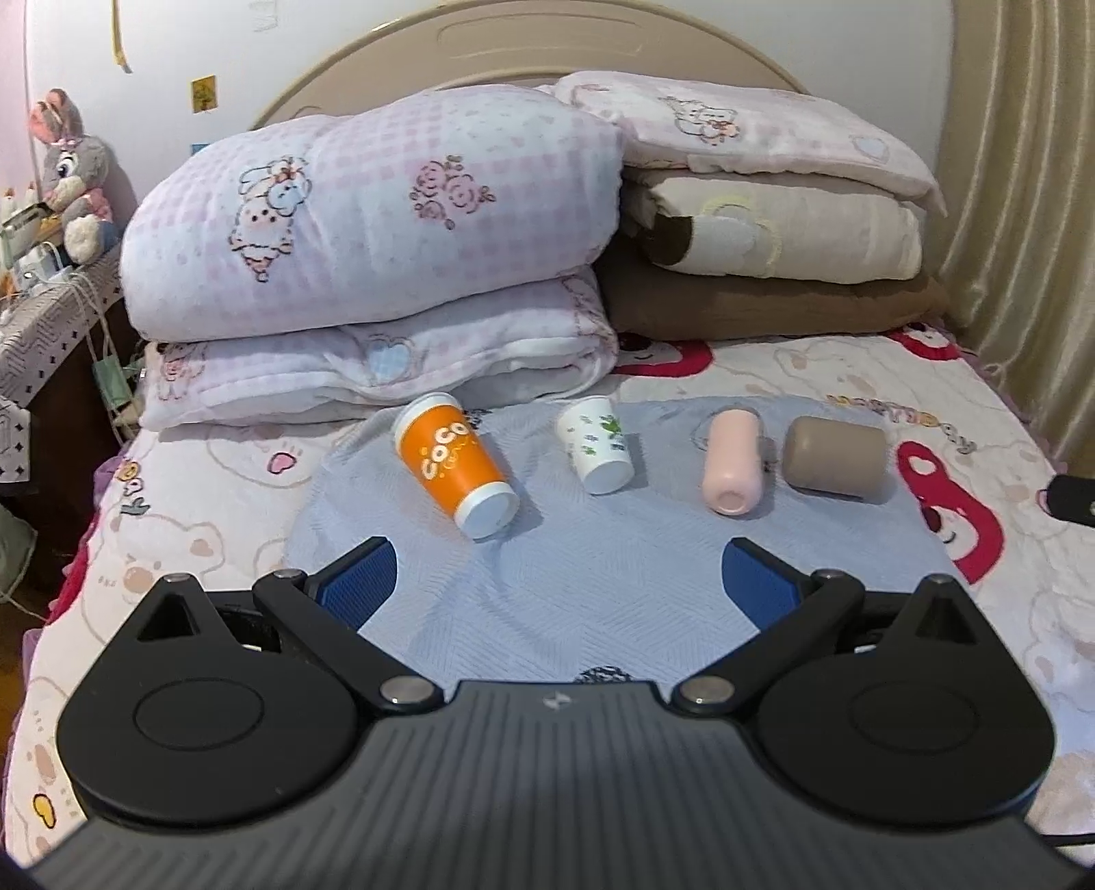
How wide is the white printed cup at 590,434, for grasping purposes?
Approximately 5.7cm.

real length of the white printed cup at 590,434?
I'd put the white printed cup at 590,434 at 9.6cm.

I'd like the distance from the camera to the pink cup at 731,486.
Around 44.9cm.

The white printed cup at 590,434 — depth?
Looks like 49.1cm.

